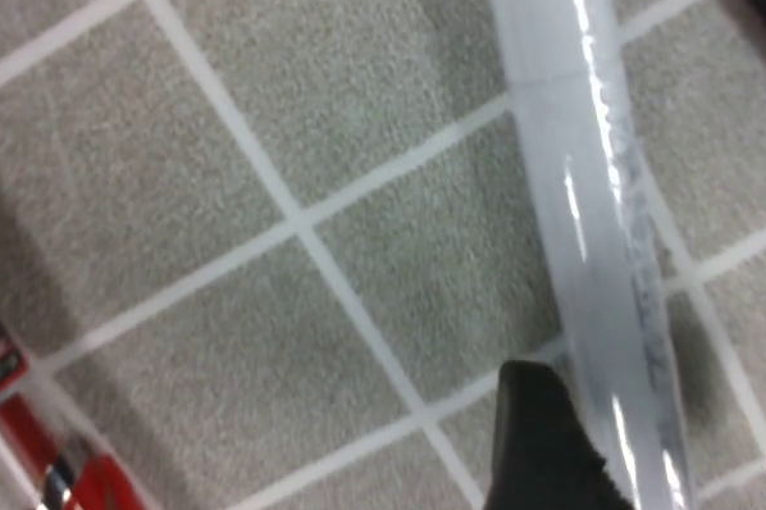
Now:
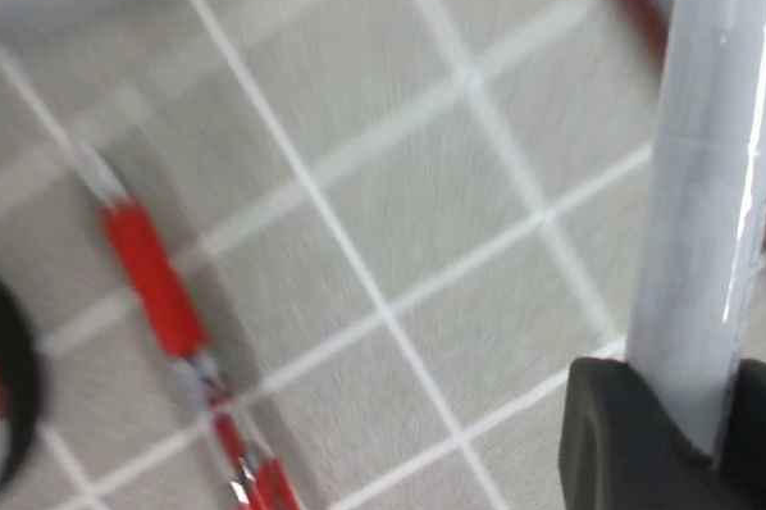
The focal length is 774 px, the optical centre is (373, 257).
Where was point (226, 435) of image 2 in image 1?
[21, 428]
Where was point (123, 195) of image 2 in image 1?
out of view
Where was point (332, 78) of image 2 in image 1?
out of view
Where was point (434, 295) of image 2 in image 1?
[387, 190]
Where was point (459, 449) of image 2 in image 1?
[420, 431]
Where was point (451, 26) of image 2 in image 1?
out of view
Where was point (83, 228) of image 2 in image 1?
out of view
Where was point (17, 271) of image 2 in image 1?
out of view
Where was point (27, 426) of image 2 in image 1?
out of view
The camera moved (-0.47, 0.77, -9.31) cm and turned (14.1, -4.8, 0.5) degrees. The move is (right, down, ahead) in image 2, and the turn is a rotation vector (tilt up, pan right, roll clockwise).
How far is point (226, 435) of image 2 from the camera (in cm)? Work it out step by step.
In image 1: (21, 428)
Lens distortion: small
Without the rotation = (21, 428) rotated by (-14.1, 4.8, -0.5) degrees = (72, 637)
Shift in y = 637 − 435 = 202 px
Pixels from centre = 637 − 257 = 380 px
Depth = (focal length × move down − pixels from centre × move ahead) ÷ shift = (774 × 0.77 − 380 × (-9.31)) ÷ 202 = (595.98 − (-3537.8)) ÷ 202 = 4133.78 ÷ 202 = 20.5 cm
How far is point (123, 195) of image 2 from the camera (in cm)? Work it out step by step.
In image 1: out of view, so can't triangulate
Depth by eye ≈ 19.5 cm
